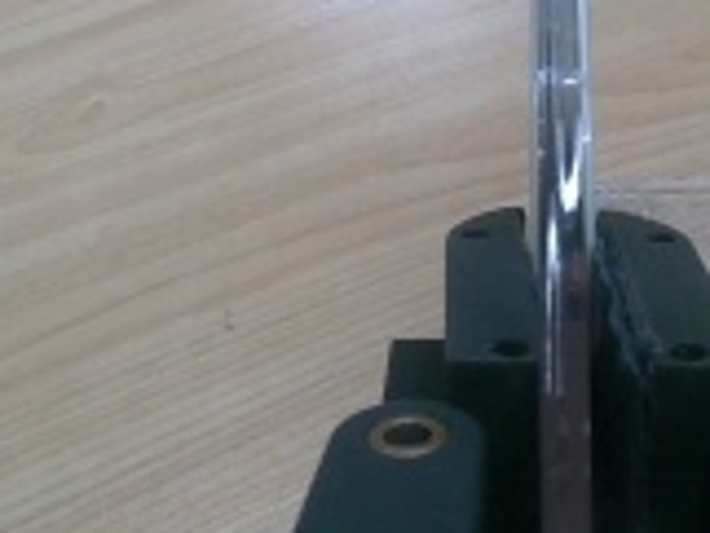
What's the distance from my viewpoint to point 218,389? 23.6 centimetres
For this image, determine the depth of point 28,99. 30.5 centimetres
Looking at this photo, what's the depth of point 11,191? 28.5 centimetres
